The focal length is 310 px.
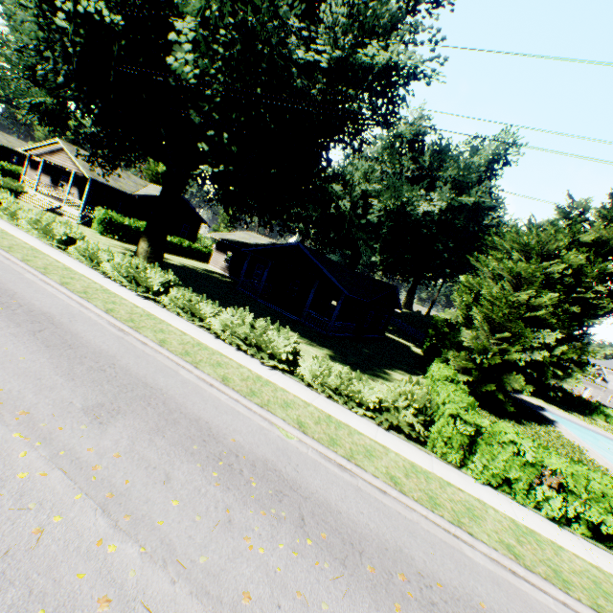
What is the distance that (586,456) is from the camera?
1786 centimetres

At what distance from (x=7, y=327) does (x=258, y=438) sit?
682 centimetres

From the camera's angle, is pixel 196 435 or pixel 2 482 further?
pixel 196 435

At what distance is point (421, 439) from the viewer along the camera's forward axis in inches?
396

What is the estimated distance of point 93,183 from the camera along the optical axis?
3528cm

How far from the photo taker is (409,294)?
69438 millimetres

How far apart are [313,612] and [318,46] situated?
17.5 metres

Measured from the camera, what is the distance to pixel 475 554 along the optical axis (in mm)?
6285

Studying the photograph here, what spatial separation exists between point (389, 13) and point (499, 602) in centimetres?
2184

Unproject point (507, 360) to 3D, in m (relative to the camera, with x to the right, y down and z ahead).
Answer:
(12.18, 3.29, 18.61)

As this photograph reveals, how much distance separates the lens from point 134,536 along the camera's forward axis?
4.02m

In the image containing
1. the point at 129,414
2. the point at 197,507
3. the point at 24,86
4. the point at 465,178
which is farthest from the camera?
the point at 465,178

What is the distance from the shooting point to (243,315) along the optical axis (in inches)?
504

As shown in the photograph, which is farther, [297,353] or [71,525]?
[297,353]

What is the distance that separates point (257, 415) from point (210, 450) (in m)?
2.14

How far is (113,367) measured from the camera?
773 cm

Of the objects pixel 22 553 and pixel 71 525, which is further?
pixel 71 525

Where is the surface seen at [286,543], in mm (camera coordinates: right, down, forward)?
(-308, 3716, 4805)

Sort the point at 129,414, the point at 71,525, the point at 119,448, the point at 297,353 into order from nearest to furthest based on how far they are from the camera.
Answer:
the point at 71,525
the point at 119,448
the point at 129,414
the point at 297,353

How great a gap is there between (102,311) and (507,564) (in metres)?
13.0

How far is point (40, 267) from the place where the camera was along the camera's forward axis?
12547 mm

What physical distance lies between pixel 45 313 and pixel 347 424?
965 centimetres

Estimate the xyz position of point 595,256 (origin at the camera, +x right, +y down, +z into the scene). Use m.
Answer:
(33.01, -5.75, 35.03)
